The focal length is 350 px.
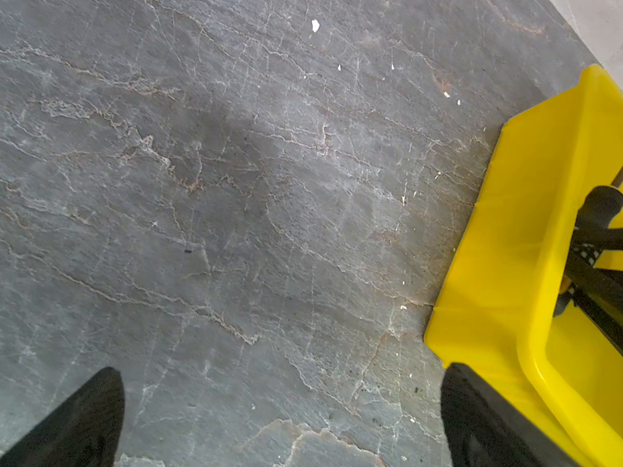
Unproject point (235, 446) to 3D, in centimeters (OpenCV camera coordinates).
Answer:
(-3.7, 9.3, 17.5)

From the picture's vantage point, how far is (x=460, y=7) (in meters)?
0.34

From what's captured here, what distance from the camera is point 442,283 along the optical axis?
260mm

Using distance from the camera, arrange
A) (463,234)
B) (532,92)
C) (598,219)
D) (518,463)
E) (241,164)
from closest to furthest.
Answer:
(518,463) → (241,164) → (598,219) → (463,234) → (532,92)

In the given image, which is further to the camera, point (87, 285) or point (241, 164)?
point (241, 164)

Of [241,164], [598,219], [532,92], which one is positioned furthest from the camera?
[532,92]

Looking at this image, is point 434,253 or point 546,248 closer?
point 546,248

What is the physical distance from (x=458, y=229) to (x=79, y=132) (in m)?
0.26

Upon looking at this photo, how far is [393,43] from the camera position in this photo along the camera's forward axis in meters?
0.28

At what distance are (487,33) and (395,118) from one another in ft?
0.60

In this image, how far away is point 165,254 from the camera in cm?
17.2

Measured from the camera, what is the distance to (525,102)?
362 mm

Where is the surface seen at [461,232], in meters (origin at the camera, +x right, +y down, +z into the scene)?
(0.113, -0.003, 0.280)

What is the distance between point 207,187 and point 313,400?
12.2 cm

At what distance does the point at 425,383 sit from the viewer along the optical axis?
236 millimetres

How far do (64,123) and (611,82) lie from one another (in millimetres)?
369

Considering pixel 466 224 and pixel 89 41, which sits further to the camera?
pixel 466 224

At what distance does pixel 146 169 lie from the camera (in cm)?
17.4

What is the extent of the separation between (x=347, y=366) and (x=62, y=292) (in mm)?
150

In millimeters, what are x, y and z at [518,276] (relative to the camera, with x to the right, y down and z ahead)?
(115, 21, 210)

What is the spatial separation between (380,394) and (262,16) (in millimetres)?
237

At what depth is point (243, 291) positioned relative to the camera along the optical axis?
7.42 inches

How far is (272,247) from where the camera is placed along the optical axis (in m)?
0.20
